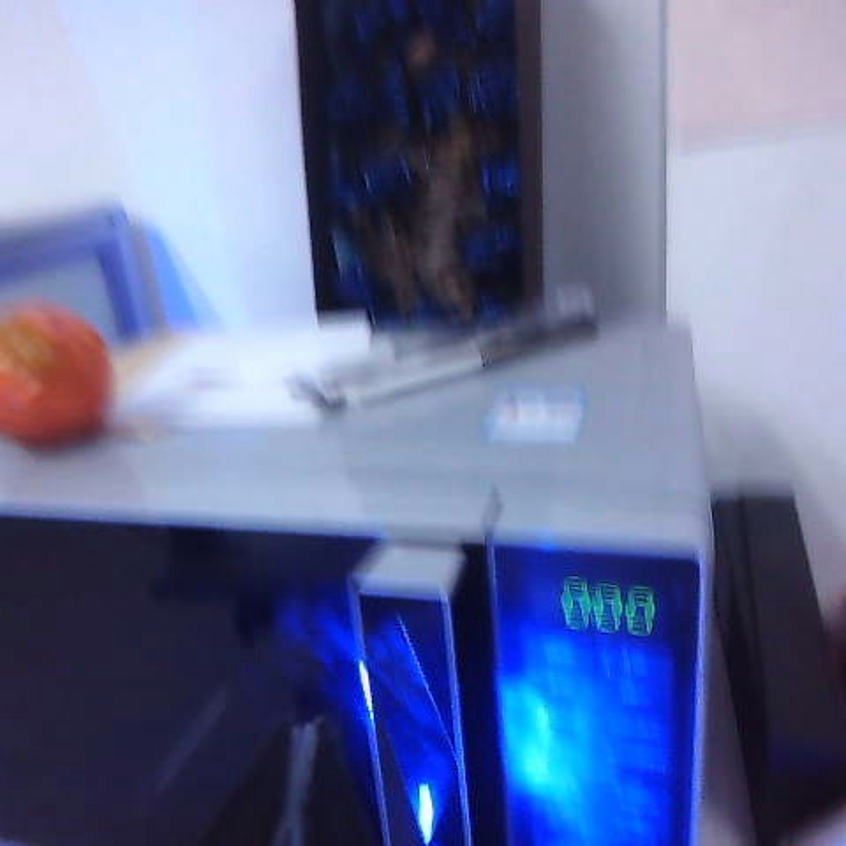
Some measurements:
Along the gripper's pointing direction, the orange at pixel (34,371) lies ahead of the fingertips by 303 millimetres.
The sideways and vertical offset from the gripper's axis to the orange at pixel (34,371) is 175 millimetres to the left and 114 millimetres down.
